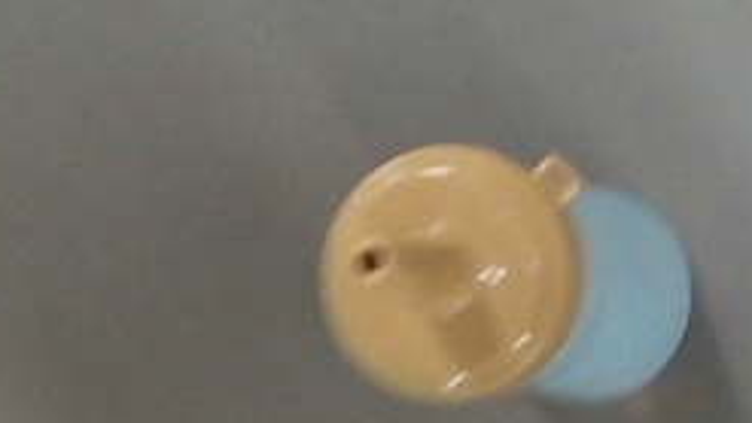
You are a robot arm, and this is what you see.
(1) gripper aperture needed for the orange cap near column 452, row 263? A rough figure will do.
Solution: My estimate is 0.05 meters.
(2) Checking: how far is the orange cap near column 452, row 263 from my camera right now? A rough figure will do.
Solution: Roughly 0.23 meters.
